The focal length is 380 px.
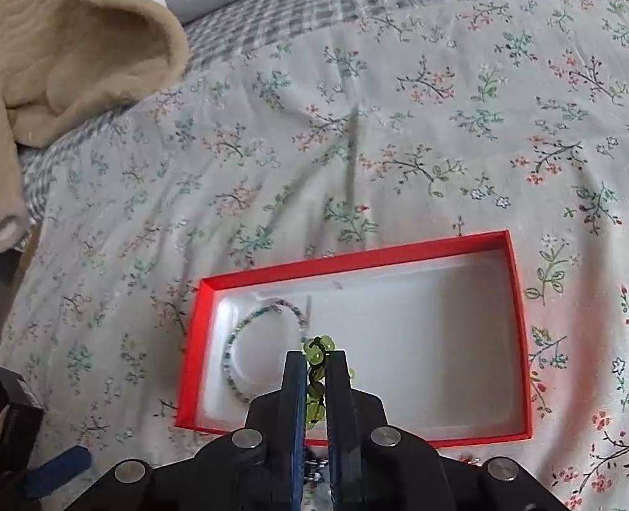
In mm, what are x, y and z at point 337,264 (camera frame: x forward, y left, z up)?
(196, -12, -5)

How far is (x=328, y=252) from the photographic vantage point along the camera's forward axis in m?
0.263

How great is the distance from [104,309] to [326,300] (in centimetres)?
25.3

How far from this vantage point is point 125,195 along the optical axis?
453 millimetres

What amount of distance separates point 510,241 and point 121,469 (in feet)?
0.539

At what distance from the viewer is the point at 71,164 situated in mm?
537

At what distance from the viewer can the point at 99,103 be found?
0.507 meters

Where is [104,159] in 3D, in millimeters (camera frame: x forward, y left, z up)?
(494, 314, 145)

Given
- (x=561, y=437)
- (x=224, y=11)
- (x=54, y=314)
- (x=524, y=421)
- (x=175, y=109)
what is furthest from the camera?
(x=224, y=11)

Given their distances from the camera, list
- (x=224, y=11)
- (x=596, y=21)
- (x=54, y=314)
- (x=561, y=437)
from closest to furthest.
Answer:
(x=561, y=437) < (x=596, y=21) < (x=54, y=314) < (x=224, y=11)

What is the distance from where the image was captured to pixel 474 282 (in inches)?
6.65

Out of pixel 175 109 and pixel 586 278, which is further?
pixel 175 109

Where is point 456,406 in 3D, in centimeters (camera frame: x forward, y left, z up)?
(14.8, -6.2, -6.6)

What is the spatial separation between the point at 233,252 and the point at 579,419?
0.877ft

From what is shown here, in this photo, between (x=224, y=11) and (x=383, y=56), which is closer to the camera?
(x=383, y=56)

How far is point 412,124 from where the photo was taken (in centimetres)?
30.6

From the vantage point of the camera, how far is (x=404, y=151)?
0.286m

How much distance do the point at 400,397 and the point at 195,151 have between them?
37.3 cm

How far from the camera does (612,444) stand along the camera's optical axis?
5.22 inches

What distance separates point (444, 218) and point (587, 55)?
24.2 cm

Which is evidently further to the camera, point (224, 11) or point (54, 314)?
point (224, 11)

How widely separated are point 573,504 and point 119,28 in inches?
34.22

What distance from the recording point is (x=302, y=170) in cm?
33.1
